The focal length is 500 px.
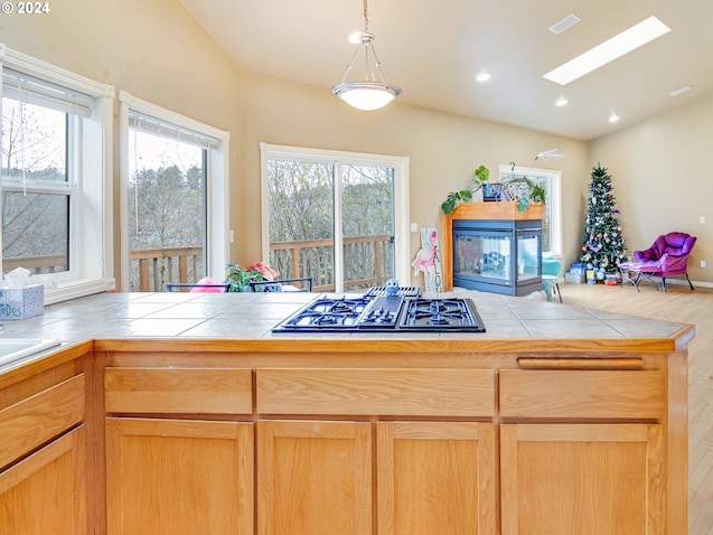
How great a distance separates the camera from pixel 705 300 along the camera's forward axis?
282 inches

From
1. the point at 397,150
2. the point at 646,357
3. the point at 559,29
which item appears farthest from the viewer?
the point at 397,150

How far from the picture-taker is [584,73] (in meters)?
5.84

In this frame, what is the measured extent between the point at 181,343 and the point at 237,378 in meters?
0.20

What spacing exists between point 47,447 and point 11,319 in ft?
2.38

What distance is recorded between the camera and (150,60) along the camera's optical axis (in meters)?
3.10

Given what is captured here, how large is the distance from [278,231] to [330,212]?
67 cm

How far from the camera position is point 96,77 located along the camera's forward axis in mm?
2607

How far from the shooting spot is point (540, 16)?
166 inches

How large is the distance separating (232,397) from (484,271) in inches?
212

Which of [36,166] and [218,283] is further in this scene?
[218,283]

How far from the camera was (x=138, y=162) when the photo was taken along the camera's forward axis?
3.17 meters

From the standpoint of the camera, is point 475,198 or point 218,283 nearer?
point 218,283

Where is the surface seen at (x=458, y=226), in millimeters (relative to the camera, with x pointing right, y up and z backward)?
(1362, 546, -6639)

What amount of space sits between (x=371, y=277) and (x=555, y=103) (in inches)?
140

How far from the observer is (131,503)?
1.52 m

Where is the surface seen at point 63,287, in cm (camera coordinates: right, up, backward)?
(-137, -9, -232)

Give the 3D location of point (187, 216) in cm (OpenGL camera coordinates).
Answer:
(-133, 40, -390)

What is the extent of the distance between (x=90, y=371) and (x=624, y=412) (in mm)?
1569

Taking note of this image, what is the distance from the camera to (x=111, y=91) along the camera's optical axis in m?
2.69

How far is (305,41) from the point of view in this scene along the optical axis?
13.6 ft

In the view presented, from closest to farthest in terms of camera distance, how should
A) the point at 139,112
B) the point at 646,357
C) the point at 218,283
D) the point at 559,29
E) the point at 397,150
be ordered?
1. the point at 646,357
2. the point at 139,112
3. the point at 218,283
4. the point at 559,29
5. the point at 397,150

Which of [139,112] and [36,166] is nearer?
[36,166]
